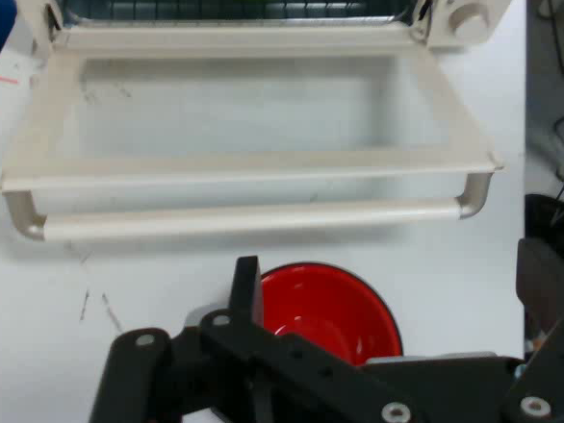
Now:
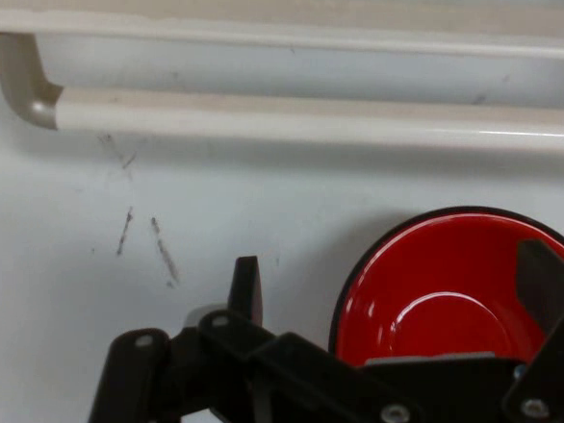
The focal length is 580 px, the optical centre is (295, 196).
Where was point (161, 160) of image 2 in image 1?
[106, 256]
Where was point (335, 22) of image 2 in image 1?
[204, 168]
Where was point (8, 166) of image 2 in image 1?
[4, 270]
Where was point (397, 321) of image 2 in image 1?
hidden
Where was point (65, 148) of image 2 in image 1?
[42, 254]
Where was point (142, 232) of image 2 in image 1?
[96, 304]
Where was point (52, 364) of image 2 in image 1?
[40, 396]
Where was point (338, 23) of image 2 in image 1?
[206, 169]
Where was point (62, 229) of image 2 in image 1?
[42, 307]
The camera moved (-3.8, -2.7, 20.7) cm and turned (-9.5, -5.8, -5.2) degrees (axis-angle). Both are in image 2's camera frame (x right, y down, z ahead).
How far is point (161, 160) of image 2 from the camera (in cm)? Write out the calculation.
Match in image 1: (106, 256)
Lens distortion: small
Corrected for the turn = (106, 256) rotated by (9.5, 5.8, 5.2) degrees = (169, 145)
Shift in y = 145 - 160 = -15 px
Pixels from centre = 145 - 196 = -51 px
Depth = (focal length · move down - pixels from centre · move ahead) / shift = (580 · (-2.7) - (-51) · 20.7) / (-15) = (-1566 - (-1055.7)) / (-15) = -510.3 / (-15) = 34.0 cm
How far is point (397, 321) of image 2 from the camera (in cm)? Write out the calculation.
Match in image 1: hidden, so can't triangulate
Depth by eye ≈ 31.9 cm
